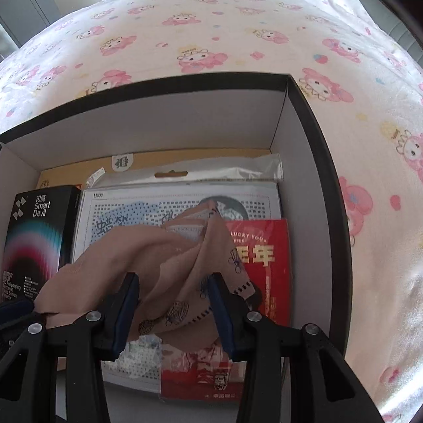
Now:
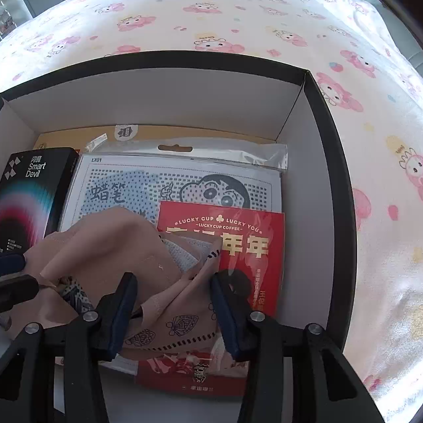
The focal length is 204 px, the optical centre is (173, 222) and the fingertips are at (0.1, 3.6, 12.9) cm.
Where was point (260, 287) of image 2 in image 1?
[270, 294]
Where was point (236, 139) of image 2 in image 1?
[229, 156]
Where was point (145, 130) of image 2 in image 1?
[140, 158]
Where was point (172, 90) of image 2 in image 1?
[162, 114]
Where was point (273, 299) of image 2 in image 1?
[285, 306]
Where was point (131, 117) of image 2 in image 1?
[125, 146]
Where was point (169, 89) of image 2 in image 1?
[159, 114]
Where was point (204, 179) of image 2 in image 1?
[201, 203]
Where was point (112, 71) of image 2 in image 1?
[101, 106]
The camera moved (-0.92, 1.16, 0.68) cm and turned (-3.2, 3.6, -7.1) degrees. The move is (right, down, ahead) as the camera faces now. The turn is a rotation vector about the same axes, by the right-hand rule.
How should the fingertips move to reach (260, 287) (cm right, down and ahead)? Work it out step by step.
Match in image 1: (270, 294)
Lens distortion: too large to triangulate
Depth ≈ 13.4 cm
Right of the camera ≈ 6.4 cm
Down from the camera ≈ 4.8 cm
Offset = (right, down, depth) - fingertips = (6.4, 4.8, 13.4) - (0.1, 3.6, 12.9) = (6.3, 1.2, 0.5) cm
If I closed now, would that point be between the fingertips? no
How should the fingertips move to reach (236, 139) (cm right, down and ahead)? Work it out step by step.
Match in image 1: (229, 156)
Lens distortion: too large to triangulate
Depth ≈ 18.7 cm
Right of the camera ≈ 6.4 cm
Down from the camera ≈ -8.5 cm
Offset = (right, down, depth) - fingertips = (6.4, -8.5, 18.7) - (0.1, 3.6, 12.9) = (6.3, -12.1, 5.8) cm
If I closed now, would that point be between the fingertips? no
